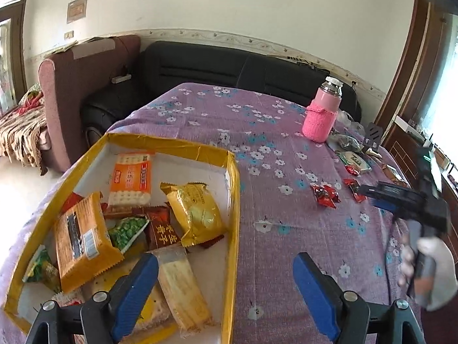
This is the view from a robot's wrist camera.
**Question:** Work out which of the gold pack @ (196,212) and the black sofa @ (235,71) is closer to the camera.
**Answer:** gold pack

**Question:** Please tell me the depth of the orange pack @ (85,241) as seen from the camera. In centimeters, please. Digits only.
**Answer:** 15.8

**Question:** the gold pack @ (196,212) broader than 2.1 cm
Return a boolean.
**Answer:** True

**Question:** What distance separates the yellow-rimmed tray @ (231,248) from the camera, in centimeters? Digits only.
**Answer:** 21.5

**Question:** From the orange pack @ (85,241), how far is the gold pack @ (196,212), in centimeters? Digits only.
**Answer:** 12.3

